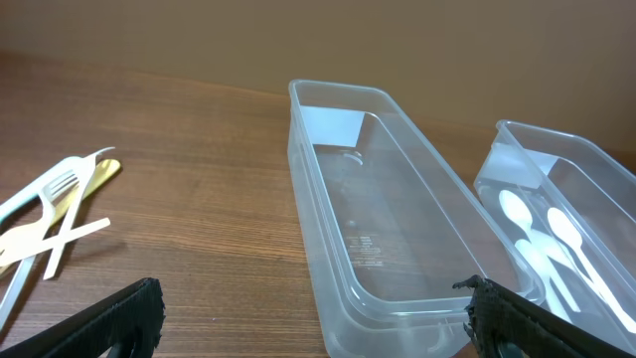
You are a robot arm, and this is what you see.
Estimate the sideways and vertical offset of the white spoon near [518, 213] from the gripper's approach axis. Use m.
0.257 m to the right, then 0.147 m down
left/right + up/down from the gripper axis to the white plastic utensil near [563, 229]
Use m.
0.302 m to the right, then 0.155 m down
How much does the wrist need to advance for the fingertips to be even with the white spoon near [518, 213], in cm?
28.1 cm
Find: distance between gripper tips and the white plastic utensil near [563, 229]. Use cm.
42.5 cm
